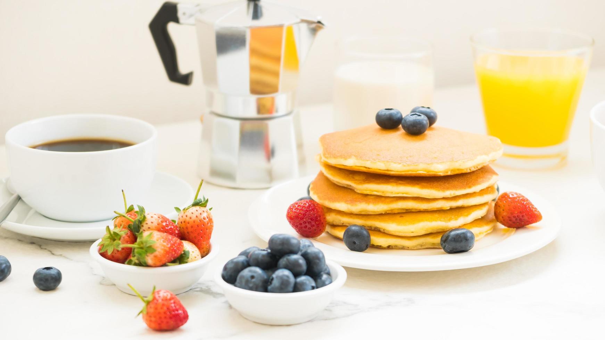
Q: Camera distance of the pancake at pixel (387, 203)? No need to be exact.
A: 67 centimeters
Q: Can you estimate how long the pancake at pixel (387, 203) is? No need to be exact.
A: 12 centimeters
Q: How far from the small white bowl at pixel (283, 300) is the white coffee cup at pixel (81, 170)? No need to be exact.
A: 18 centimeters
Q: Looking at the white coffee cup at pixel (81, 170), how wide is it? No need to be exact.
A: 10 centimeters
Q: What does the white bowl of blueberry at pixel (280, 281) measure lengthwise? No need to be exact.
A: 7 centimeters
